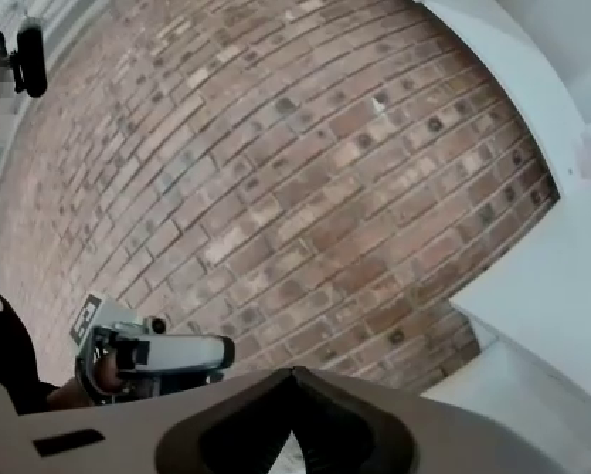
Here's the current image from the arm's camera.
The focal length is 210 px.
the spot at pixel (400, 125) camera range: 44.3 cm
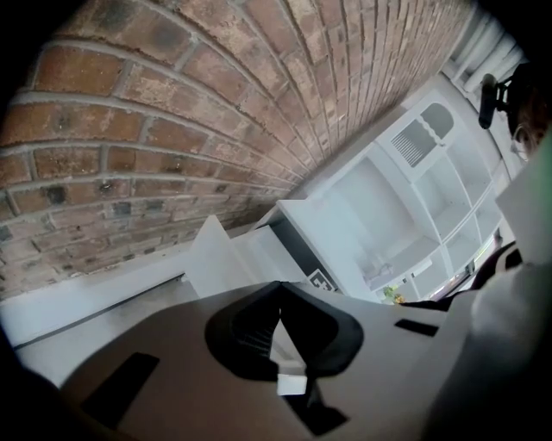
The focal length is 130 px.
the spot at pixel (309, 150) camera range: 52.3 cm
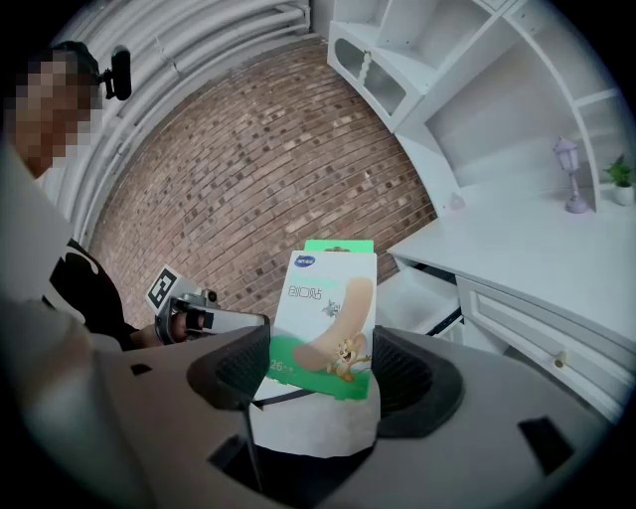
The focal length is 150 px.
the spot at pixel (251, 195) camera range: 76.4 cm
